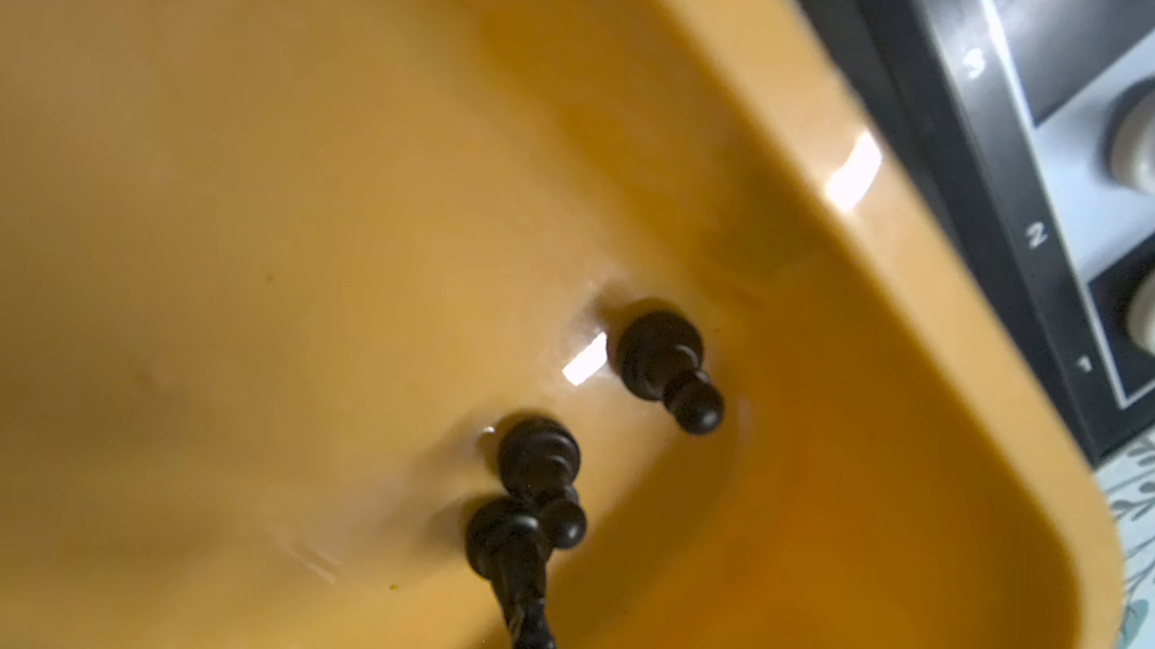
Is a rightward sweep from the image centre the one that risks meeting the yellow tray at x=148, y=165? no
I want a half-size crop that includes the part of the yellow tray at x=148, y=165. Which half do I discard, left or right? right
